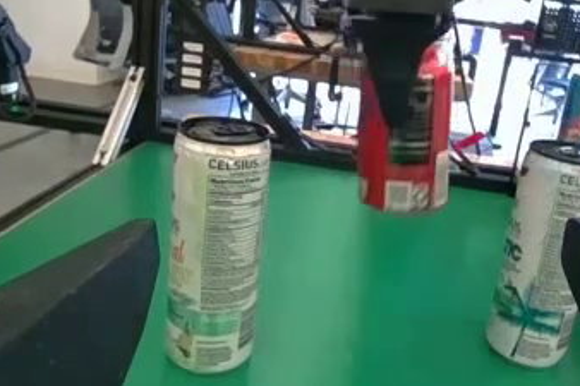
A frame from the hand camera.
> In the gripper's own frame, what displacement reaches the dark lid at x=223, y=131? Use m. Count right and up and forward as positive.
(-0.069, -0.047, 0.221)
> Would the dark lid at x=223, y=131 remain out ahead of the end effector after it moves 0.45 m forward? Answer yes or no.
No.
